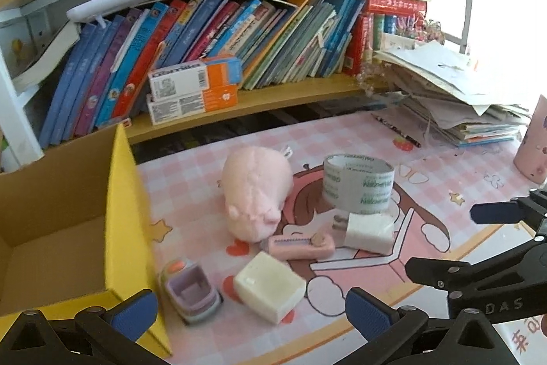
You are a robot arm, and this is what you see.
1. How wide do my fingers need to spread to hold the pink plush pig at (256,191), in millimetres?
70 mm
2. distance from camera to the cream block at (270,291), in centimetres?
23.6 cm
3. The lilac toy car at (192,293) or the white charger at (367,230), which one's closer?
The lilac toy car
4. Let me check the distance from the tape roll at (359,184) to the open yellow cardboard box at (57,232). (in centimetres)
38.2 cm
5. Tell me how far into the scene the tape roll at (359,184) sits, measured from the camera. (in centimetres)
27.7 cm
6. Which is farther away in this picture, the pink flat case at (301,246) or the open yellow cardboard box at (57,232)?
The open yellow cardboard box
